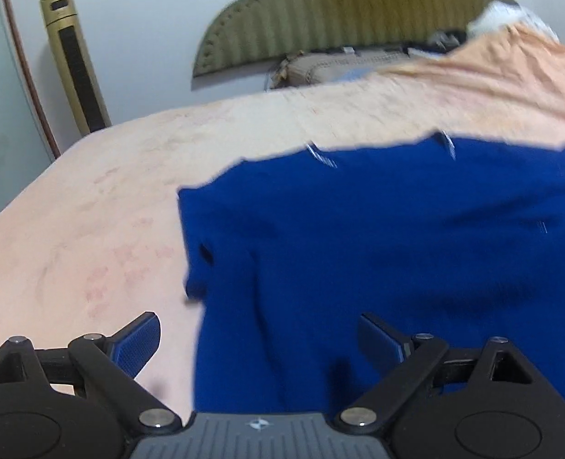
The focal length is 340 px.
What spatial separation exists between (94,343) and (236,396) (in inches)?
4.17

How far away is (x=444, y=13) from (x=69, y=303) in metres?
1.975

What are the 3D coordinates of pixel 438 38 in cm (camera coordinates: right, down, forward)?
(61.4, -73.6, 108.5)

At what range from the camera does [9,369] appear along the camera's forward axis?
0.225ft

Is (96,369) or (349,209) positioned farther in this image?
(349,209)

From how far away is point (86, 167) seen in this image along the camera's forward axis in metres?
0.542

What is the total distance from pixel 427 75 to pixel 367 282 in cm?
62.5

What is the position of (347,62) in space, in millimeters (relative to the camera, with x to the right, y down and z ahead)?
(242, -604, 1128)

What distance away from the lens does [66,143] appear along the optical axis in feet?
4.473

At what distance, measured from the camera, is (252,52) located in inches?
52.99

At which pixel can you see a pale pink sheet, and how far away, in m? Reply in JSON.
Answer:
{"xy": [78, 213], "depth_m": 0.398}

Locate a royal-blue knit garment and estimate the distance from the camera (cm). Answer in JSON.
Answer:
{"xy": [400, 250], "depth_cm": 25.3}

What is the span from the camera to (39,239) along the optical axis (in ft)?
1.181

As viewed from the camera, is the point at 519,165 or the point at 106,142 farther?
the point at 106,142

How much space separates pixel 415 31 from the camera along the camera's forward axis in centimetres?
144.0

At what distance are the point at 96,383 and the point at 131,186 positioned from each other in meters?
0.409

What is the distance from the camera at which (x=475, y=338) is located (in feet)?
0.589

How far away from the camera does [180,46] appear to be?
1.284 m

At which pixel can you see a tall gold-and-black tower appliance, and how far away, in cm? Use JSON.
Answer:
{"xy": [72, 62], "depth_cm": 98.5}

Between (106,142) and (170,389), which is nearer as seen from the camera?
(170,389)
